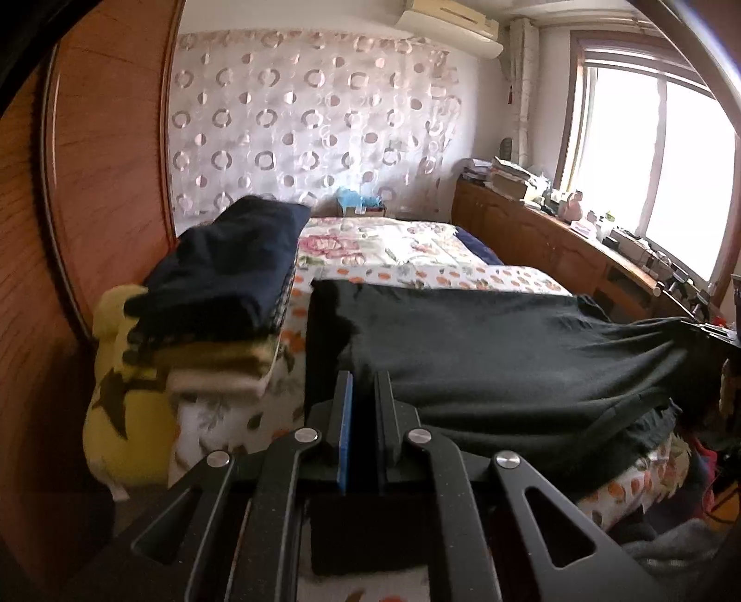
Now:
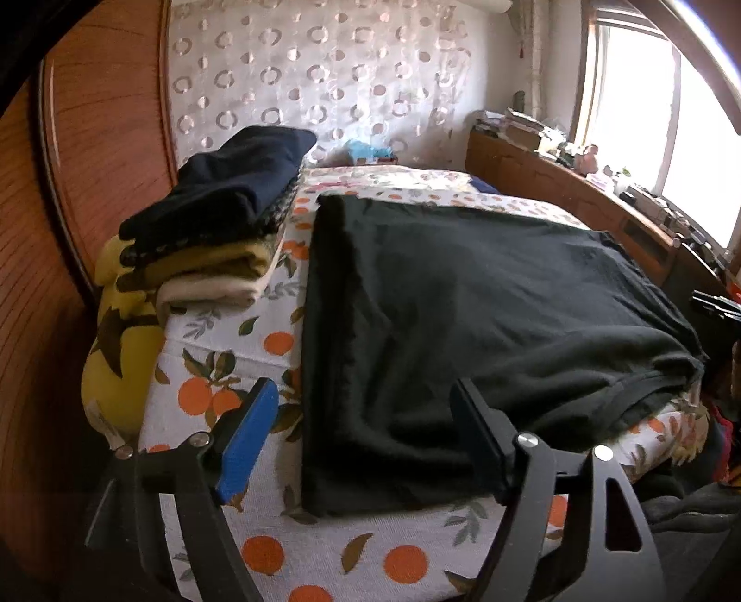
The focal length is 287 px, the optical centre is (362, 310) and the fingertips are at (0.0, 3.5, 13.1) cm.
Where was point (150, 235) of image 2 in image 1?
[157, 322]
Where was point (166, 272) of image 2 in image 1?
[175, 362]
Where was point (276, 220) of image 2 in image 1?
[277, 323]
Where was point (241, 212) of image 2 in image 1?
[247, 322]
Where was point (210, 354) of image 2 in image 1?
[224, 446]
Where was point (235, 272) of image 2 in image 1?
[240, 369]
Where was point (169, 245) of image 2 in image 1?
[177, 336]
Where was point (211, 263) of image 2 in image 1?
[219, 361]
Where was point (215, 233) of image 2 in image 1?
[221, 332]
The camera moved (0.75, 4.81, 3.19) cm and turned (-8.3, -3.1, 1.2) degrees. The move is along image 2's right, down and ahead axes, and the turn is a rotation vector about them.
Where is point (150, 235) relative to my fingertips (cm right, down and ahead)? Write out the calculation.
Match in image 1: (157, 322)
Lens distortion: too large to triangulate
Estimated depth: about 19.1 cm
Right of the camera: about -18.4 cm
Down from the camera: about -6.5 cm
Offset = (right, down, depth) - fingertips = (-18.4, -6.5, 19.1) - (0.0, 3.5, 13.1) = (-18.4, -10.0, 6.0) cm
Is that point where the fingertips would close? no
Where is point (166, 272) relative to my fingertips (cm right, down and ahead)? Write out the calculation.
Match in image 1: (175, 362)
Lens distortion: too large to triangulate
Estimated depth: about 19.5 cm
Right of the camera: about -16.2 cm
Down from the camera: about -3.1 cm
Offset = (right, down, depth) - fingertips = (-16.2, -3.1, 19.5) - (0.0, 3.5, 13.1) = (-16.2, -6.6, 6.4) cm
Is that point where the fingertips would close? no
